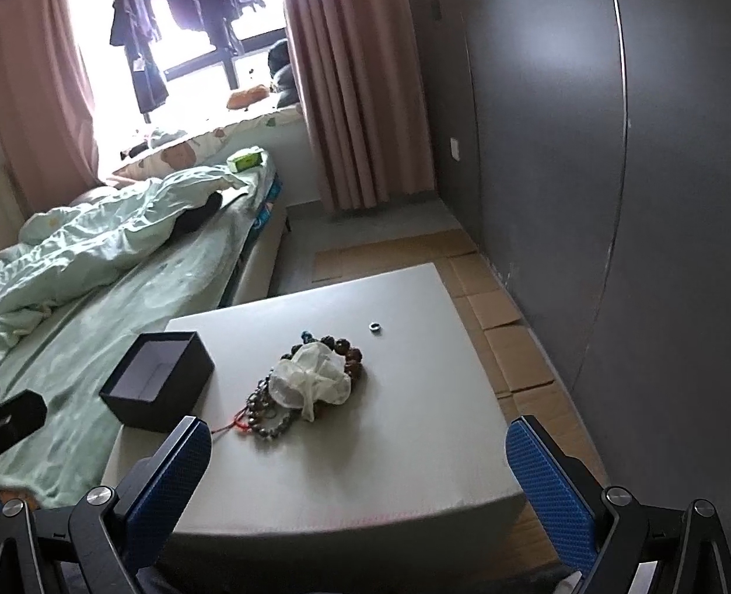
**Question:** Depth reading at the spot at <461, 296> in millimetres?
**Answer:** Maybe 1194 mm.

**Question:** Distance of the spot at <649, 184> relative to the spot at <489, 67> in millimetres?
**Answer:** Roughly 668 mm in a straight line.

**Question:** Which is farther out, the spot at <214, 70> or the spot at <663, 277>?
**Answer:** Looks like the spot at <214, 70>.

